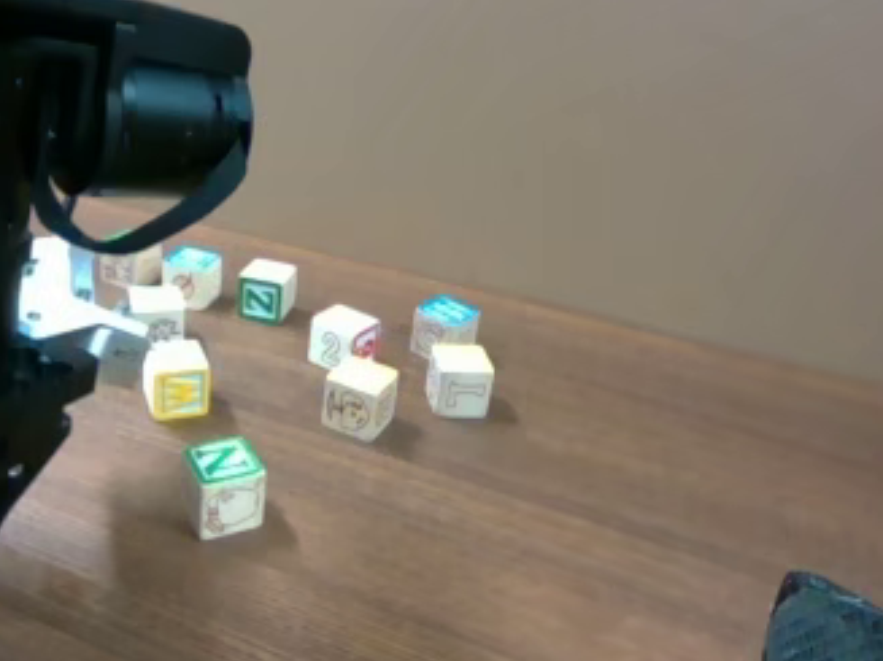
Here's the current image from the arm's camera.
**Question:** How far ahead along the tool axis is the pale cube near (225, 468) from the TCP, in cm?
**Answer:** 23.9 cm.

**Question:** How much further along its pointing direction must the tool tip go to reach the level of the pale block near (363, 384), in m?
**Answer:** 0.322 m.

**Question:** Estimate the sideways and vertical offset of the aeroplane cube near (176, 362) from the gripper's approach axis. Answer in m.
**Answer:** Left 0.090 m, then down 0.151 m.

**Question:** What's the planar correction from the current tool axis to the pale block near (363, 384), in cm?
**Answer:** Right 0.7 cm, then down 16.1 cm.

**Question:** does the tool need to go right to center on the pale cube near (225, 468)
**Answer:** No.

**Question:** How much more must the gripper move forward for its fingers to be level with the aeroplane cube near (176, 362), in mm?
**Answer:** 325 mm.

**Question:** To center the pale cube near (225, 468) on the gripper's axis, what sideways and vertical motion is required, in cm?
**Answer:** Left 5.3 cm, then down 15.4 cm.

